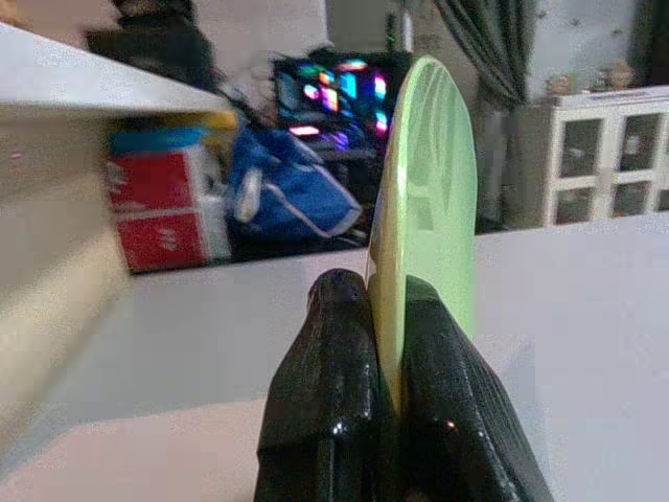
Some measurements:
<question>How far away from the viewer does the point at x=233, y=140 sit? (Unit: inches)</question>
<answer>~34.8 in</answer>
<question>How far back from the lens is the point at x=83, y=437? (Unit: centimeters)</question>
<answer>~37.3 cm</answer>
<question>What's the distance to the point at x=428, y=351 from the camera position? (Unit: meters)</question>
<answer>~0.064 m</answer>
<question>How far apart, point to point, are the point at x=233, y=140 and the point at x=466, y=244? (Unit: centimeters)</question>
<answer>~76.2 cm</answer>
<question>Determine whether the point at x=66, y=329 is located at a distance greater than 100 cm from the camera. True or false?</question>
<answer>false</answer>
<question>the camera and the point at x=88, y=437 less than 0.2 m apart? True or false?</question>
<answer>false</answer>
